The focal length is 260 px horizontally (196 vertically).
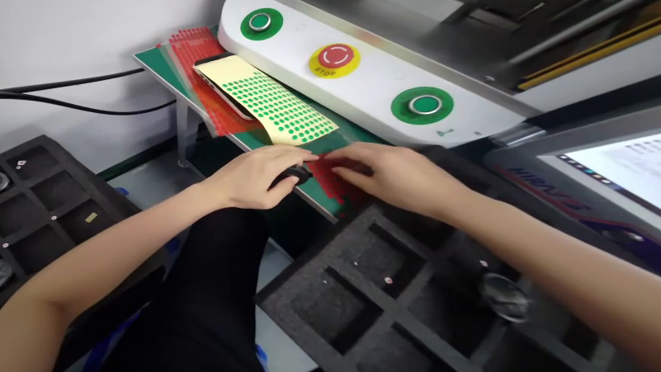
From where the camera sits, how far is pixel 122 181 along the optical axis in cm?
75.1

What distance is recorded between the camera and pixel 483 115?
0.396 m

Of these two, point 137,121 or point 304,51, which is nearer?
point 304,51

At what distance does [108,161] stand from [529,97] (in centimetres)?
72.8

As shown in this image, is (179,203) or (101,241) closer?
(101,241)

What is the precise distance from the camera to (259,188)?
27.6 centimetres

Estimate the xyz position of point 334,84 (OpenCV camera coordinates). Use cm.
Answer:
(1.2, -17.5, 36.8)

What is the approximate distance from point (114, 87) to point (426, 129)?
0.517 metres

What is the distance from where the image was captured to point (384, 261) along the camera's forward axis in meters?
0.340

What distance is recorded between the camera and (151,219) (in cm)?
25.1

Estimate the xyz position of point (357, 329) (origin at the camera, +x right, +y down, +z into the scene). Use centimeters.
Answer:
(1.4, 16.6, 30.7)

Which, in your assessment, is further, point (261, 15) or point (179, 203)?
point (261, 15)

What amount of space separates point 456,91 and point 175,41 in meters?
0.384

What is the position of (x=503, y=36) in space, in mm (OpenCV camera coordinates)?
(202, -252, 433)

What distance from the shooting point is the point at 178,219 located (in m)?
0.261

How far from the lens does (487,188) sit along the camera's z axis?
1.314ft

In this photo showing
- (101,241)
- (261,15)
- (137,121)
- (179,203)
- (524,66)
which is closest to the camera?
(101,241)

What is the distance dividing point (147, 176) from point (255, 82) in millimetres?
713

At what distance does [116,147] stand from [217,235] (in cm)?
40.4

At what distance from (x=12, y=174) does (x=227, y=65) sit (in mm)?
385

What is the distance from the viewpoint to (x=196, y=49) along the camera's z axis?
0.342 m

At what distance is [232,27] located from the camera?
1.078 ft

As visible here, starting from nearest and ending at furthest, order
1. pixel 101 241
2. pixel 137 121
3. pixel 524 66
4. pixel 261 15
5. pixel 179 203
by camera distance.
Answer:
1. pixel 101 241
2. pixel 179 203
3. pixel 261 15
4. pixel 524 66
5. pixel 137 121
